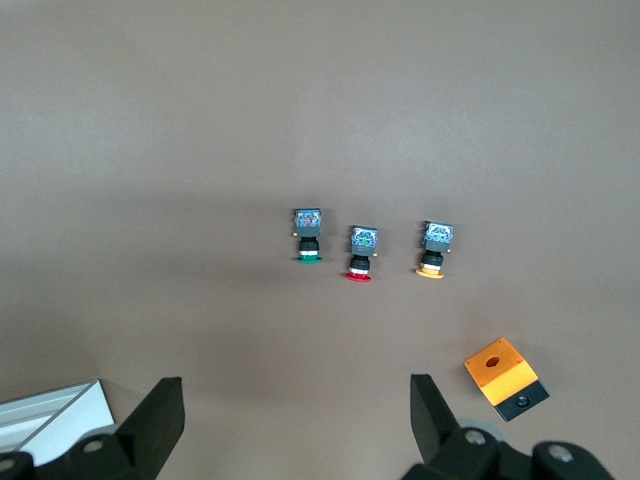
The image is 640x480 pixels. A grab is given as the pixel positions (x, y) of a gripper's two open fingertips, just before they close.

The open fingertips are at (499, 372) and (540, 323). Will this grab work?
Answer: No

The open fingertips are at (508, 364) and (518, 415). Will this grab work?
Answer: No

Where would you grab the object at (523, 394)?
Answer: [[480, 398], [534, 363]]

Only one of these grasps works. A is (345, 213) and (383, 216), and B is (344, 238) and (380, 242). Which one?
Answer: B

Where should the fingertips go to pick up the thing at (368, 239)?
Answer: [[344, 239], [382, 240]]

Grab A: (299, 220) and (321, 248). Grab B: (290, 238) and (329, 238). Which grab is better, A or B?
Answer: B

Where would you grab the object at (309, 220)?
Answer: [[292, 234], [328, 233]]

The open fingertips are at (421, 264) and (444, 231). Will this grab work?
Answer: No

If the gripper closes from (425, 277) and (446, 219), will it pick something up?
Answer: Yes

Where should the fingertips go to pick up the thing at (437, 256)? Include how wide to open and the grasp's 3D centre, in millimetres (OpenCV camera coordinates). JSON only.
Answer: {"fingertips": [[413, 245], [452, 250]], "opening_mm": 57, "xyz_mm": [159, 10, 556]}

